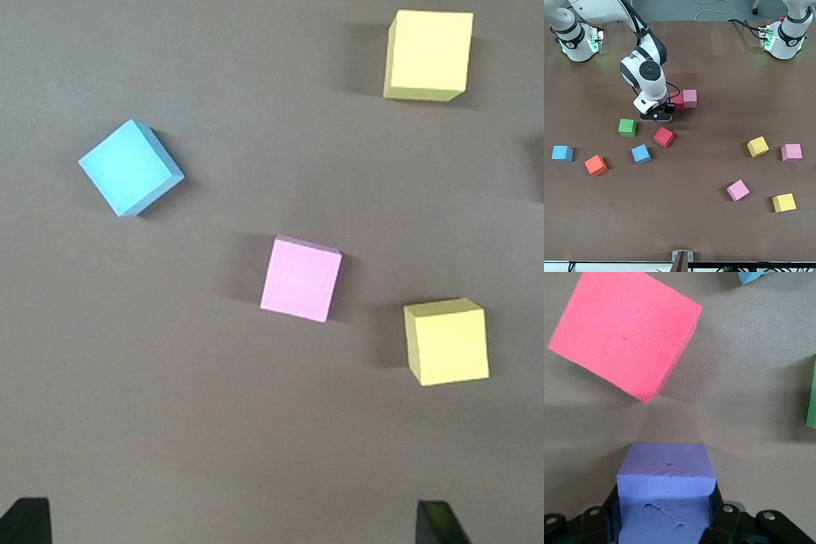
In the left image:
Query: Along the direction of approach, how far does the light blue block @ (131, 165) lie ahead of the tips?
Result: 38.2 centimetres from the fingertips.
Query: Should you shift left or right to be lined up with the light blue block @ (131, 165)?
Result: Hmm, left.
